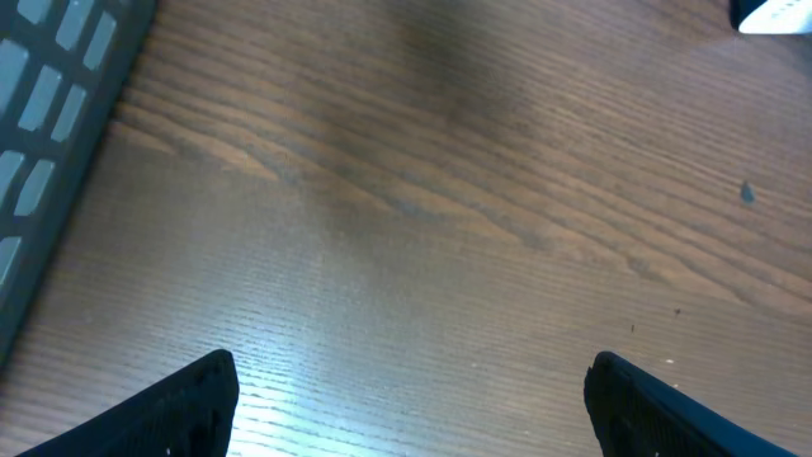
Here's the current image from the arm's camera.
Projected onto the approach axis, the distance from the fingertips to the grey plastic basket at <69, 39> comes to 11 cm.
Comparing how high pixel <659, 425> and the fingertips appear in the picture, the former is lower.
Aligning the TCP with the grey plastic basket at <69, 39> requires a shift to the left.
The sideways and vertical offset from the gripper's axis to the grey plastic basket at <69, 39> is 14 cm left and 7 cm up.
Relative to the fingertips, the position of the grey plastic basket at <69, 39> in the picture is higher.
